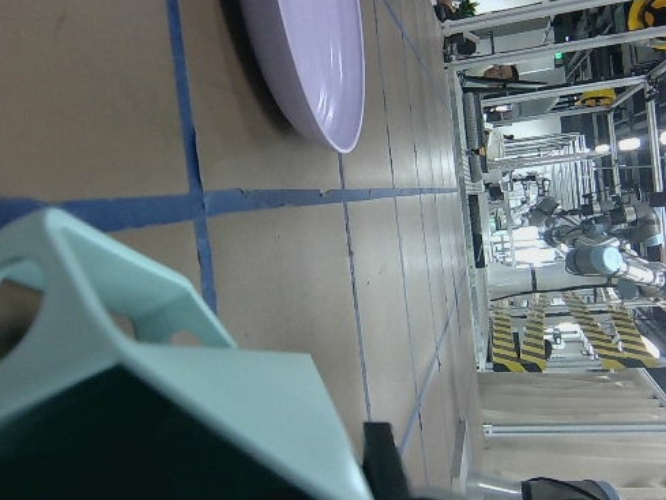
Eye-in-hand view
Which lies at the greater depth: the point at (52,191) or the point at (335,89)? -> point at (335,89)
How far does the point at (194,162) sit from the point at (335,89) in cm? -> 20.7
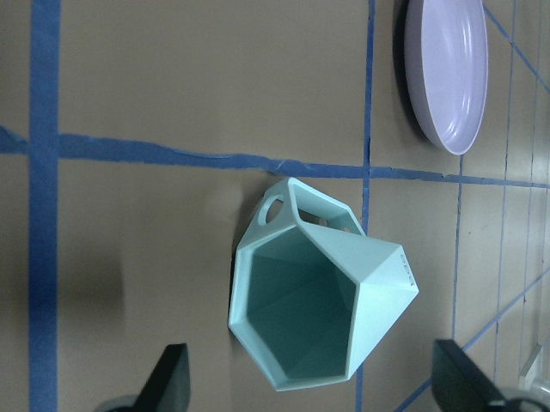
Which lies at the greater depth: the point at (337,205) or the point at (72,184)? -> point at (337,205)
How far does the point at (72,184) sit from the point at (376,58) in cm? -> 28.2
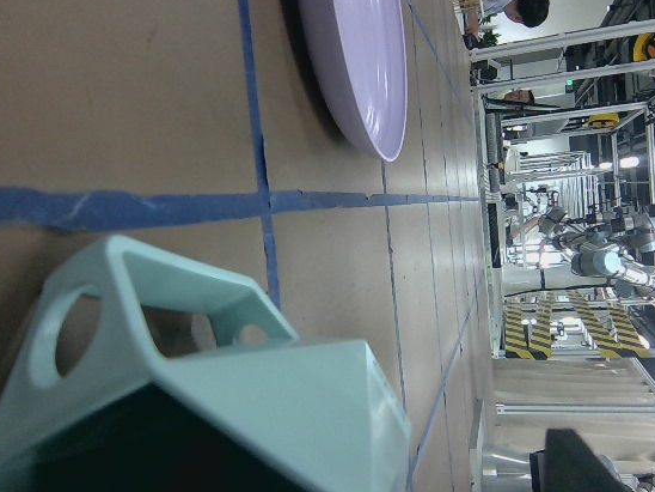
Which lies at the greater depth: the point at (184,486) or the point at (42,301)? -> point at (42,301)
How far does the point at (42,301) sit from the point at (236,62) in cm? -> 13.6
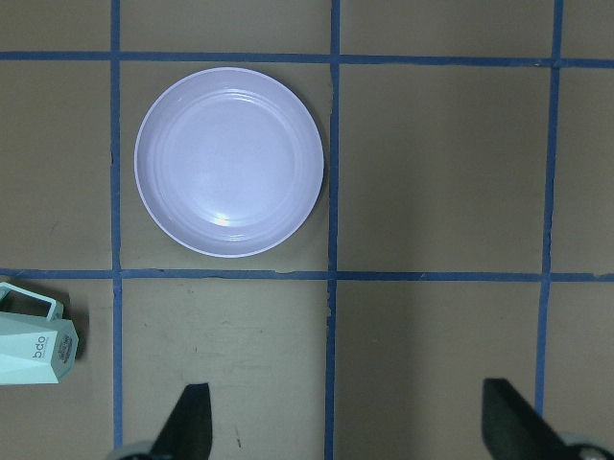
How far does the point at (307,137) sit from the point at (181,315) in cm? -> 24.5
